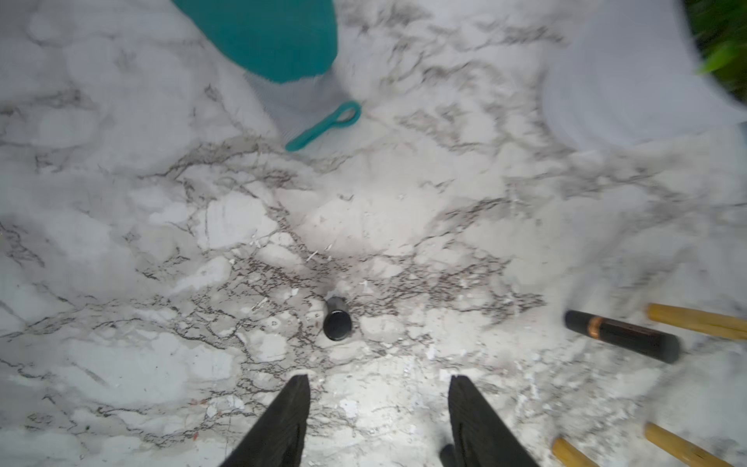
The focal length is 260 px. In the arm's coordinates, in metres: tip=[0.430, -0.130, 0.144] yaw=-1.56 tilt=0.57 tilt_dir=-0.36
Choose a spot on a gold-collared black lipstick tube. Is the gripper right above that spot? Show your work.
Gold-collared black lipstick tube: pixel (657, 344)
Where the gripper would land: (350, 326)
Offset right in the image: about 0.223 m
Offset up in the image: about -0.018 m
Image right, in the arm's axes = (cos(yaw), sin(yaw)) = (cos(-1.56), sin(-1.56)) = (0.011, -1.000)
Image up, in the arm's axes = (-sin(yaw), cos(yaw)) = (1.000, 0.011)
Move = offset right * image right + offset up * image up = 0.223 * (0.011, -1.000) + (-0.018) * (1.000, 0.011) = (-0.016, -0.223) m
Goal = tip + move = (0.430, -0.130) + (-0.016, -0.223) = (0.414, -0.353) m
Length of the move = sqrt((-0.016)^2 + (-0.223)^2) = 0.224 m
Lined up (within 0.02 m)? 0.224 >= 0.02, so no
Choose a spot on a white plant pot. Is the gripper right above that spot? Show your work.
White plant pot: pixel (626, 93)
Where the gripper would land: (350, 326)
Offset right in the image: about 0.180 m
Offset up in the image: about 0.145 m
Image right, in the arm's axes = (cos(yaw), sin(yaw)) = (cos(-1.56), sin(-1.56)) = (0.011, -1.000)
Image up, in the arm's axes = (-sin(yaw), cos(yaw)) = (1.000, 0.011)
Move = offset right * image right + offset up * image up = 0.180 * (0.011, -1.000) + 0.145 * (1.000, 0.011) = (0.147, -0.178) m
Goal = tip + move = (0.430, -0.130) + (0.147, -0.178) = (0.577, -0.308) m
Length of the move = sqrt(0.147^2 + (-0.178)^2) = 0.231 m
Lined up (within 0.02 m)? 0.231 >= 0.02, so no
